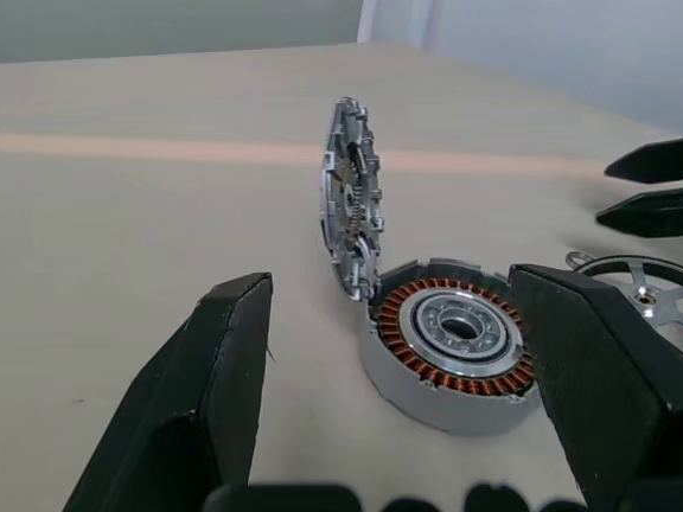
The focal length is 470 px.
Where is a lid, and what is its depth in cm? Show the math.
Position in the image: (350, 203)
Edges: (352, 98), (352, 299)
Span in pixels = 299 - 98 = 201 px
Actual span ≈ 6.8 cm
Depth = focal length × actual span / span in pixels = 470 × 6.8 / 201 = 15.9 cm
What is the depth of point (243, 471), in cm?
7.5
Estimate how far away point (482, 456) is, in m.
0.157
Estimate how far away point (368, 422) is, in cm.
16.1
